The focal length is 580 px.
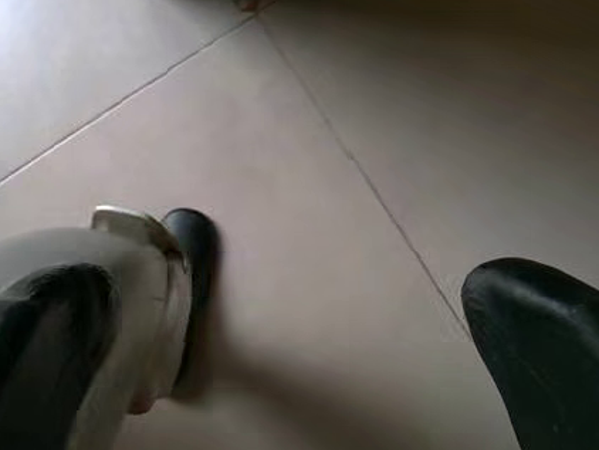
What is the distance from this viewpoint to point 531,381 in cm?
8.6

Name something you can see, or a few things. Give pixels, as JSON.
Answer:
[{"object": "dark shoe", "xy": [192, 264]}]

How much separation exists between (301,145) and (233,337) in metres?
0.23

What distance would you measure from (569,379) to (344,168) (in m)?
0.58

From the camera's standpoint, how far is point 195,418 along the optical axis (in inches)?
25.12

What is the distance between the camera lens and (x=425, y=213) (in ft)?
2.15

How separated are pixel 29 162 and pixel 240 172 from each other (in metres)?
0.24

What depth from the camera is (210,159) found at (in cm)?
63.8

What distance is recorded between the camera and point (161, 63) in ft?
2.10

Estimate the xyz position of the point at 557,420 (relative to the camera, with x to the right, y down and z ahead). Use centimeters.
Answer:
(3.5, 2.7, 8.0)

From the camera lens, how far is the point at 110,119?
2.085ft

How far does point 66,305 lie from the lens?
85 millimetres

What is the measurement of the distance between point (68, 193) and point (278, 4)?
12.47 inches

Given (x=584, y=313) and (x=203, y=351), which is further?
(x=203, y=351)

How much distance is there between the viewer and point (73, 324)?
8.8cm

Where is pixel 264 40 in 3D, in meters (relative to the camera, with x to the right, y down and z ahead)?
(-0.040, -0.206, 0.641)

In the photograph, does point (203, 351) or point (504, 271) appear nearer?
point (504, 271)
